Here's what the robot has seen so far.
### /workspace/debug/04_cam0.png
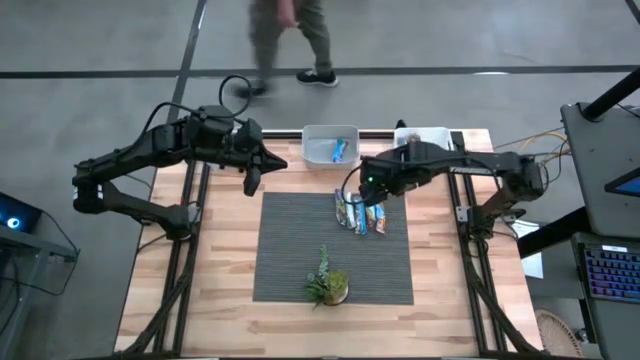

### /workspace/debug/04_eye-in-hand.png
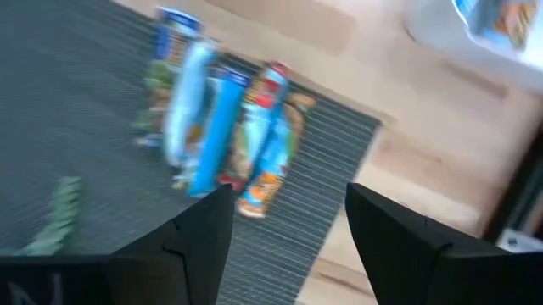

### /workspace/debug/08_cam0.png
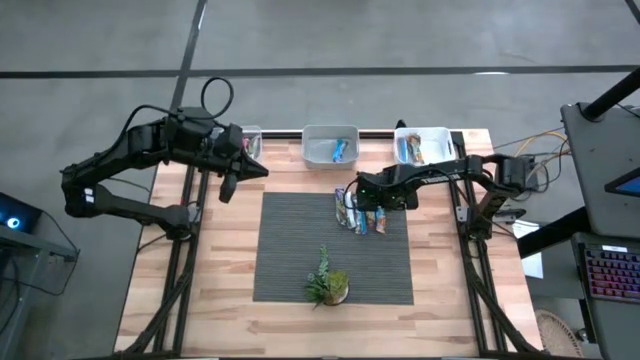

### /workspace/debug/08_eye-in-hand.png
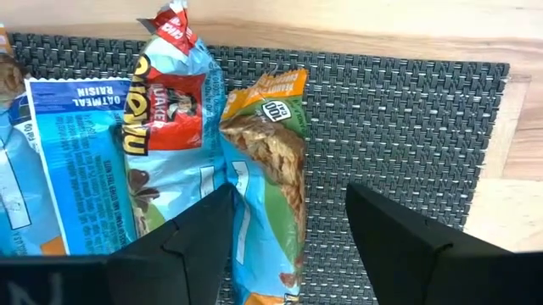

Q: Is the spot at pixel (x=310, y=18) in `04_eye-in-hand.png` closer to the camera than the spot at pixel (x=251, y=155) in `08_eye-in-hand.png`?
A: No.
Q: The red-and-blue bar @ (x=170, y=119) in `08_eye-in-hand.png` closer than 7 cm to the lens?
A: No.
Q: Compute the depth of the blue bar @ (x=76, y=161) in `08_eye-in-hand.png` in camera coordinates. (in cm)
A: About 9.5 cm.
